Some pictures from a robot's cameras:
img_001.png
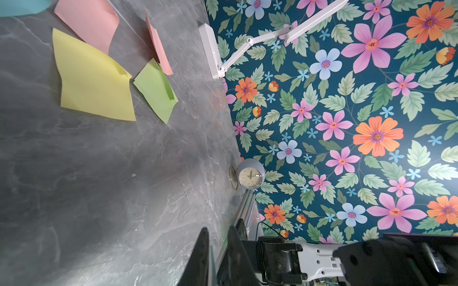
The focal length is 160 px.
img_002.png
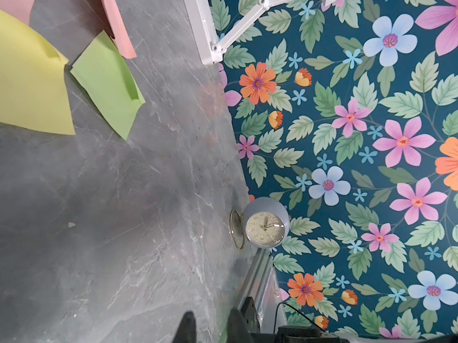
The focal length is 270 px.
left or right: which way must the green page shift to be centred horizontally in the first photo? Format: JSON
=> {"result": "right"}
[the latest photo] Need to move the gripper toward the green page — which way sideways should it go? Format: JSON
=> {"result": "left"}
